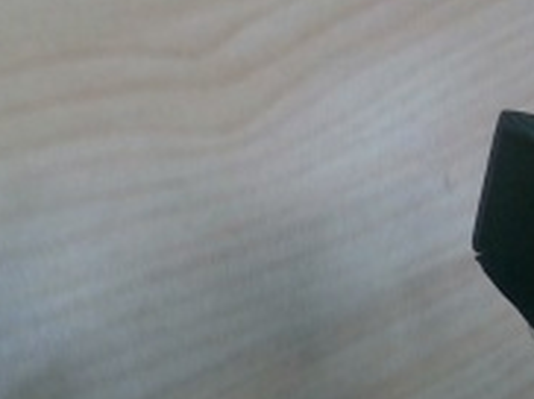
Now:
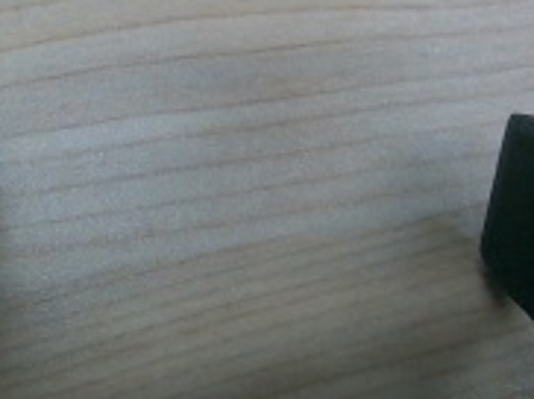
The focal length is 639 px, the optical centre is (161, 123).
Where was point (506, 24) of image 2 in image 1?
[253, 184]
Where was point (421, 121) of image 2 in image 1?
[188, 286]
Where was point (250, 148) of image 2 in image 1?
[41, 340]
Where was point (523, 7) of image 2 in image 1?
[267, 166]
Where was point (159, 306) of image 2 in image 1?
out of view
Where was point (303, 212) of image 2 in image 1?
[90, 392]
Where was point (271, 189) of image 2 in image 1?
[61, 376]
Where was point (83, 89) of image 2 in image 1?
out of view
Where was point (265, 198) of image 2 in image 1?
[56, 385]
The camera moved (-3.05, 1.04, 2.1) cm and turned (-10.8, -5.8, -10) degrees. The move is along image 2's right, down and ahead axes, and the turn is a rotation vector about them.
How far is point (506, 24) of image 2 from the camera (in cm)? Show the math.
Match in image 1: (253, 184)
Lens distortion: small
With the camera's turn undone = (253, 184) rotated by (10.8, 5.8, 10) degrees = (318, 85)
Shift in x = 318 − 506 = -188 px
Pixels from centre = 318 − 161 = 157 px
Depth = (focal length × move right − pixels from centre × move ahead) ÷ shift = (639 × (-3.05) − 157 × 2.1) ÷ (-188) = (-1948.95 − 329.7) ÷ (-188) = -2278.65 ÷ (-188) = 12.1 cm
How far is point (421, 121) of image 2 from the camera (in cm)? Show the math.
Match in image 1: (188, 286)
Lens distortion: small
With the camera's turn undone = (188, 286) rotated by (10.8, 5.8, 10) degrees = (234, 171)
Shift in x = 234 − 421 = -187 px
Pixels from centre = 234 − 161 = 73 px
Depth = (focal length × move right − pixels from centre × move ahead) ÷ shift = (639 × (-3.05) − 73 × 2.1) ÷ (-187) = (-1948.95 − 153.3) ÷ (-187) = -2102.25 ÷ (-187) = 11.2 cm
